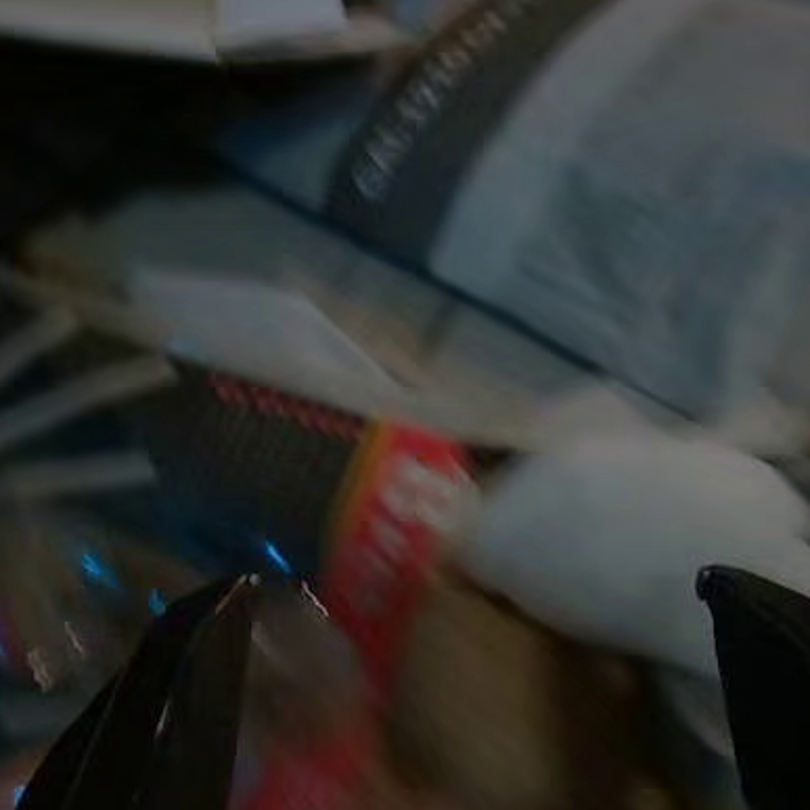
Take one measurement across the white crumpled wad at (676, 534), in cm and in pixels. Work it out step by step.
Actual size ≈ 3.3 cm
Endpoints: (633, 653), (710, 445)
Size in the image = √((710 - 633)² + (653 - 445)²) = 222 px
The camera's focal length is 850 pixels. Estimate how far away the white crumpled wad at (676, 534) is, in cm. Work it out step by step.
Depth = focal length × actual size / size in the image = 850 × 3.3 / 222 = 12.6 cm
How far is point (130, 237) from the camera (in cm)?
18.3
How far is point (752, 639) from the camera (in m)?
0.095
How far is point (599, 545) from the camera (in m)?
0.123
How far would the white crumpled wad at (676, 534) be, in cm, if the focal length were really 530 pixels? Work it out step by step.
Depth = focal length × actual size / size in the image = 530 × 3.3 / 222 = 7.9 cm
